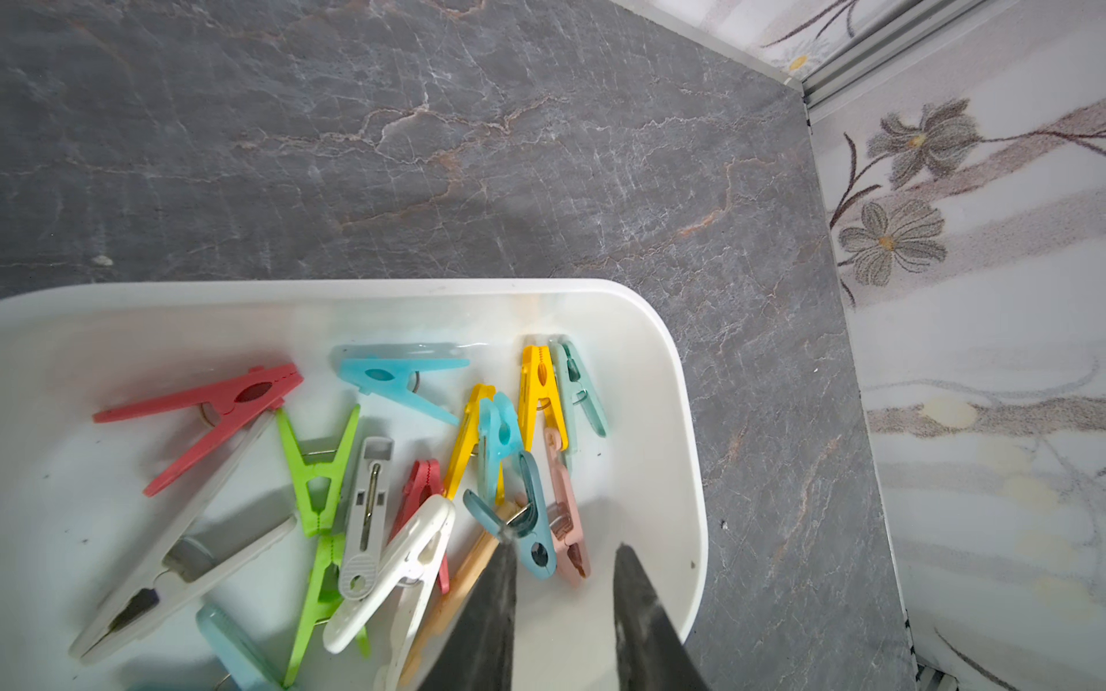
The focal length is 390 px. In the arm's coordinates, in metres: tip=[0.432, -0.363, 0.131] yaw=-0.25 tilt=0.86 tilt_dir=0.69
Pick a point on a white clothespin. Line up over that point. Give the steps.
White clothespin: pixel (178, 572)
Where the gripper would land: (451, 503)
Gap right in the image ≈ -0.084 m
Gap up in the image ≈ -0.013 m
Image right, in the arm's axes = (cos(yaw), sin(yaw)) = (cos(-0.25), sin(-0.25)) = (0.969, -0.247)
Image up, in the arm's axes = (-sin(yaw), cos(yaw)) = (0.247, 0.969)
Move = gap right × image right + gap up × image up = -0.084 × (0.969, -0.247) + (-0.013) × (0.247, 0.969) = (-0.085, 0.008) m
New position = tip + move = (0.432, -0.363) + (-0.085, 0.008) = (0.347, -0.355) m
Distance to move = √((-0.085)² + 0.008²) = 0.085 m
Lined up before the move (within 0.02 m)? 0.085 ≥ 0.02, so no
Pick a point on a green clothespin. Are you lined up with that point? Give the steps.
Green clothespin: pixel (317, 519)
Where the gripper would land: (451, 503)
Gap right in the image ≈ -0.047 m
Gap up in the image ≈ -0.003 m
Image right, in the arm's axes = (cos(yaw), sin(yaw)) = (cos(-0.25), sin(-0.25)) = (0.969, -0.247)
Image up, in the arm's axes = (-sin(yaw), cos(yaw)) = (0.247, 0.969)
Move = gap right × image right + gap up × image up = -0.047 × (0.969, -0.247) + (-0.003) × (0.247, 0.969) = (-0.046, 0.009) m
New position = tip + move = (0.432, -0.363) + (-0.046, 0.009) = (0.386, -0.354) m
Distance to move = √((-0.046)² + 0.009²) = 0.047 m
Lined up (within 0.02 m)? 0.047 ≥ 0.02, so no
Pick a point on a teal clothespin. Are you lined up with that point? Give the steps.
Teal clothespin: pixel (378, 375)
Where the gripper would land: (451, 503)
Gap right in the image ≈ -0.030 m
Gap up in the image ≈ 0.050 m
Image right, in the arm's axes = (cos(yaw), sin(yaw)) = (cos(-0.25), sin(-0.25)) = (0.969, -0.247)
Image up, in the arm's axes = (-sin(yaw), cos(yaw)) = (0.247, 0.969)
Move = gap right × image right + gap up × image up = -0.030 × (0.969, -0.247) + 0.050 × (0.247, 0.969) = (-0.017, 0.056) m
New position = tip + move = (0.432, -0.363) + (-0.017, 0.056) = (0.415, -0.307) m
Distance to move = √((-0.017)² + 0.056²) = 0.059 m
Lined up (within 0.02 m)? 0.059 ≥ 0.02, so no
